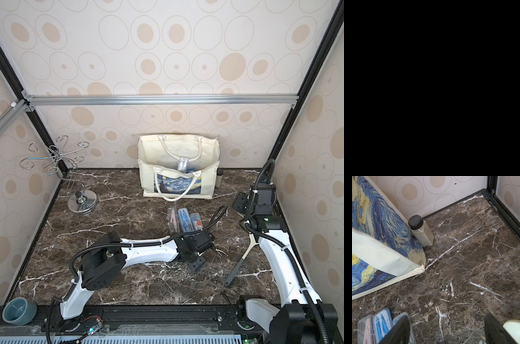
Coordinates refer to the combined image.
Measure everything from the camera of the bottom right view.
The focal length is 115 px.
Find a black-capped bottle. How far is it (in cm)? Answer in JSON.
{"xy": [421, 231], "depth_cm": 34.0}
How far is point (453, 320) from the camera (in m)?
0.29
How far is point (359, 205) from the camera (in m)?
0.18
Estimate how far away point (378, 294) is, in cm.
37.9
